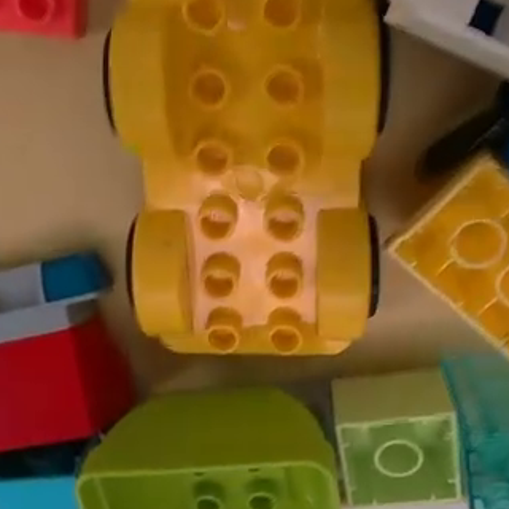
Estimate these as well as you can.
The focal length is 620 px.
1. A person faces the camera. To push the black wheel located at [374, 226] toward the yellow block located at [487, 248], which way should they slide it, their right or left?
Left
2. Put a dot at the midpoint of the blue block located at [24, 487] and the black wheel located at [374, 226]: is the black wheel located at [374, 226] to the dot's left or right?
Right
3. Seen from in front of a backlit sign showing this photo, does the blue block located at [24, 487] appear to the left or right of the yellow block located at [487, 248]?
Left
